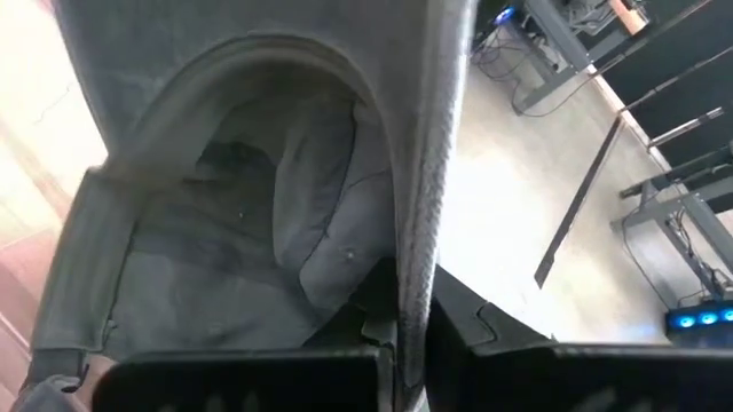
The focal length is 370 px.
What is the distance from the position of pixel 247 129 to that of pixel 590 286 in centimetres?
259.1

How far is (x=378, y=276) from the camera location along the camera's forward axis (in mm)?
89

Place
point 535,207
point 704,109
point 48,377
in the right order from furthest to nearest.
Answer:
1. point 704,109
2. point 535,207
3. point 48,377

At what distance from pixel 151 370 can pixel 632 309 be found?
305.2cm

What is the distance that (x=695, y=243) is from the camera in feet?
8.565

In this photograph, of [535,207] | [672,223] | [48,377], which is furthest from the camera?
[672,223]

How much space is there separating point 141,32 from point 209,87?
0.096 ft

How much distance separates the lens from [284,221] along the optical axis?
135 millimetres

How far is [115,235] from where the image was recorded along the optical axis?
0.138 metres

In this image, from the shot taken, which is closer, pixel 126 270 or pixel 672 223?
pixel 126 270

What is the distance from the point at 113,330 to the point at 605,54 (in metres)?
2.831

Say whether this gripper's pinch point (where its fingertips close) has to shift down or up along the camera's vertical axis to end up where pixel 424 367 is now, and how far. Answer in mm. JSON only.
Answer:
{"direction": "down", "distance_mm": 18}

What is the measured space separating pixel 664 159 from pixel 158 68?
5101 millimetres

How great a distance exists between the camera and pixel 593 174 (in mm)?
3006

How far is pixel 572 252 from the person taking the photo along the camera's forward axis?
231.6 cm

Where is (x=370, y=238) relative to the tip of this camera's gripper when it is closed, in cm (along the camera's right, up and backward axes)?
(-1.2, 0.8, -1.0)

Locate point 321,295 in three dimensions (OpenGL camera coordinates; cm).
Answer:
(-1.8, -3.1, -12.9)

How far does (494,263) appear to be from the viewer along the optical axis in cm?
183.9

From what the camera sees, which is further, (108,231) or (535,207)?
(535,207)

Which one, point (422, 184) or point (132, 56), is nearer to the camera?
point (422, 184)

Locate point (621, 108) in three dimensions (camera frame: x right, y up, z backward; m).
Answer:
(2.735, 1.091, -4.066)

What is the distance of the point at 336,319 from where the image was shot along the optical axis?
67mm

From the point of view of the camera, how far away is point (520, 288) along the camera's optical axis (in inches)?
73.79

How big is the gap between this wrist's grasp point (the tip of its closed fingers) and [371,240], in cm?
1.7

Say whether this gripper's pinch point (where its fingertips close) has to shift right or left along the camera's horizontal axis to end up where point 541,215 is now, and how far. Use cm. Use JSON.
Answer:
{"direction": "right", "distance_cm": 102.4}

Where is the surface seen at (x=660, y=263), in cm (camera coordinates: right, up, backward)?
(215.9, -43.2, -277.0)

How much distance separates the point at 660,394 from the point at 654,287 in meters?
3.490
